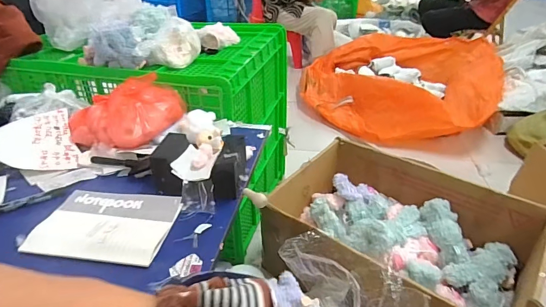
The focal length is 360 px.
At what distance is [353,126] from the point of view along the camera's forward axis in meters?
1.88

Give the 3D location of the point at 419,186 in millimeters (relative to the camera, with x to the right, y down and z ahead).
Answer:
(489, 112, 1199)

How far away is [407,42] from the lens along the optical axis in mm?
2406

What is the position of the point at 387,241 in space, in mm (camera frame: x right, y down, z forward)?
(318, 244, 998)

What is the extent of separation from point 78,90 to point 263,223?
634 millimetres

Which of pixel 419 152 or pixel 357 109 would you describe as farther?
pixel 357 109

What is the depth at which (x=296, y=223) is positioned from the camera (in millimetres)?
967

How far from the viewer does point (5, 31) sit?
0.96 m

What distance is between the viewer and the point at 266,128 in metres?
0.85

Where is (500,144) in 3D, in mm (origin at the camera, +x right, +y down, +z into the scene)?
(1166, -46, 1841)

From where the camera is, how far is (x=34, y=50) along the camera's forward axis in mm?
1024

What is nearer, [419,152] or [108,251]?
[108,251]

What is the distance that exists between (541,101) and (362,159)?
1.10 m

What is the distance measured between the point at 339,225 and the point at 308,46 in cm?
190.5

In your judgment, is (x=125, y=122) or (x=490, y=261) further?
(x=490, y=261)

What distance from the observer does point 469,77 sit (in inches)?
74.32

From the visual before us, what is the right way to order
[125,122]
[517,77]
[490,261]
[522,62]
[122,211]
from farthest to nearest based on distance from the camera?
[522,62] → [517,77] → [490,261] → [125,122] → [122,211]

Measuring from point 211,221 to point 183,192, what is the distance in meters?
0.07

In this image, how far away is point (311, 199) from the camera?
126.5 centimetres

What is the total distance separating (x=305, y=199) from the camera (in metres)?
1.25

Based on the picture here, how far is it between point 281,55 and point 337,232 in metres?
0.62

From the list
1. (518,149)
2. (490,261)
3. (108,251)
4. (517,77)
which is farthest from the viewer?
(517,77)

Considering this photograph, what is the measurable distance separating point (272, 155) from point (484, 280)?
2.552ft
